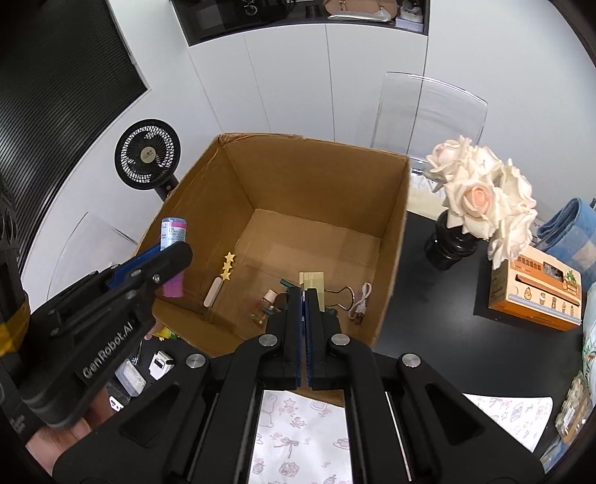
Out of point (108, 177) and point (355, 300), which one is the farther away? -> point (108, 177)
is the camera less than 80 centimeters away from point (218, 136)
Answer yes or no. -> yes
What's the length of the vector from point (268, 119) to point (418, 294)? -> ~126 centimeters
Depth-wise, point (418, 294) or point (268, 119): which comes first? -> point (418, 294)
Camera distance of point (245, 88)? -> ~109 centimeters
